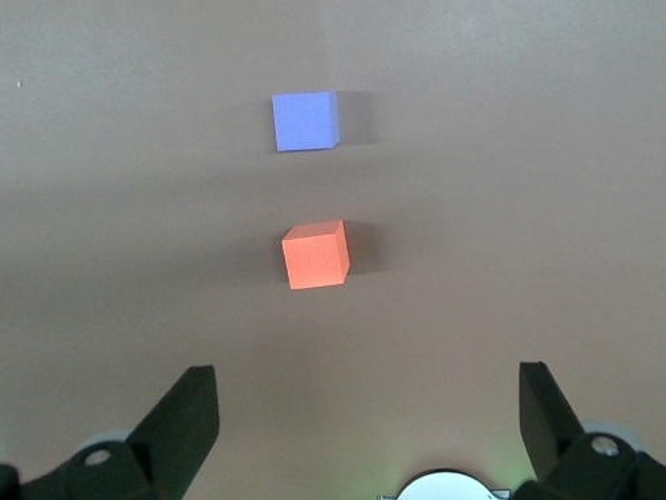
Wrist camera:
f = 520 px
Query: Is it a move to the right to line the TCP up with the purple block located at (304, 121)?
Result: no
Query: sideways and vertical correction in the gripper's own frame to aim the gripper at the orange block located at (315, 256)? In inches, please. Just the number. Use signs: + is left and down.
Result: (3.3, 2.7)
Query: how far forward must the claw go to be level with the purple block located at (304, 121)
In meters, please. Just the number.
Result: 0.399
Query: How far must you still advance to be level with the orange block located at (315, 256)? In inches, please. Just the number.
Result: 16.1
